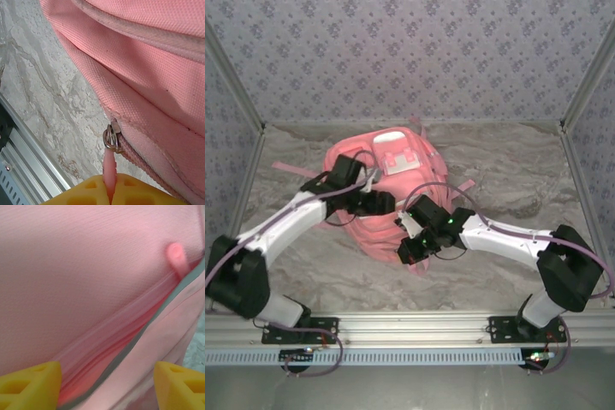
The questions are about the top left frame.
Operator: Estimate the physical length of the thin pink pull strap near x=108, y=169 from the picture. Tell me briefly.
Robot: About 2.0 centimeters, I think.
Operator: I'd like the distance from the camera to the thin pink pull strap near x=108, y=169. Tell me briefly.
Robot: That's 8.2 centimeters.
